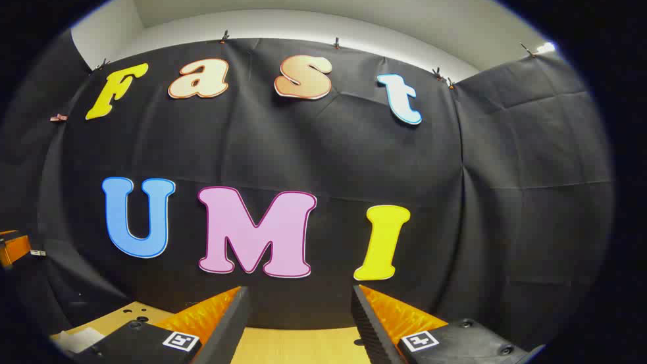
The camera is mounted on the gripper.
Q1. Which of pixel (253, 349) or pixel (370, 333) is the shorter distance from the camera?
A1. pixel (370, 333)

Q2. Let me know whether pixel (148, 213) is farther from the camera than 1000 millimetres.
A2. no

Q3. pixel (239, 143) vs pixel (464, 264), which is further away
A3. pixel (464, 264)

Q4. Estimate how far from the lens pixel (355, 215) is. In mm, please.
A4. 665 millimetres

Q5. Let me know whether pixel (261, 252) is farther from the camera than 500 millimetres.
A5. yes

